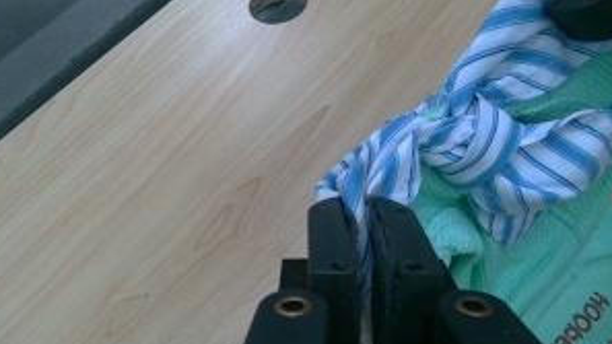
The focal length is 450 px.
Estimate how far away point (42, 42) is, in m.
1.219
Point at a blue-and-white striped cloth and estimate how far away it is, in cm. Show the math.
Location: (524, 165)
Edge pixels: (447, 78), (567, 196)
Size in the image = √((567 − 447)² + (196 − 78)²) = 168 px
Real size ≈ 4.3 cm
Distance = focal length × real size / size in the image = 450 × 4.3 / 168 = 11.5 cm
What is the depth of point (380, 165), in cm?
9.6
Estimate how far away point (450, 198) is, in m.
0.120
